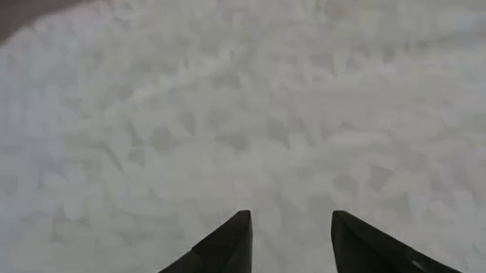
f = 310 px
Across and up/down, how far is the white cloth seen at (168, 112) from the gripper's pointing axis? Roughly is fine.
Left 0.08 meters / up 0.02 meters.
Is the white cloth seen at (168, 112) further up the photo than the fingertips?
Yes.
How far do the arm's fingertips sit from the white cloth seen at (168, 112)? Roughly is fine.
0.15 meters.
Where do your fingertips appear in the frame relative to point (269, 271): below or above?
Above.
